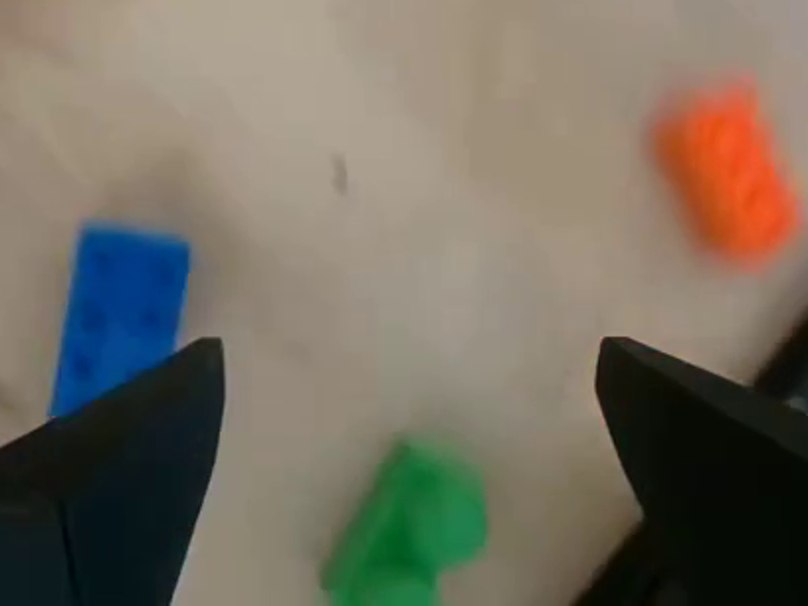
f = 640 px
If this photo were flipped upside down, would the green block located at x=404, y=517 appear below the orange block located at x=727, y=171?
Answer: no
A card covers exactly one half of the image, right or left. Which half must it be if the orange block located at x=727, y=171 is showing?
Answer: left
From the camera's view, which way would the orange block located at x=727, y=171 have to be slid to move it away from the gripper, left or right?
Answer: right
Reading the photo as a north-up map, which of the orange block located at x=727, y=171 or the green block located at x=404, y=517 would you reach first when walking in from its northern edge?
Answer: the orange block
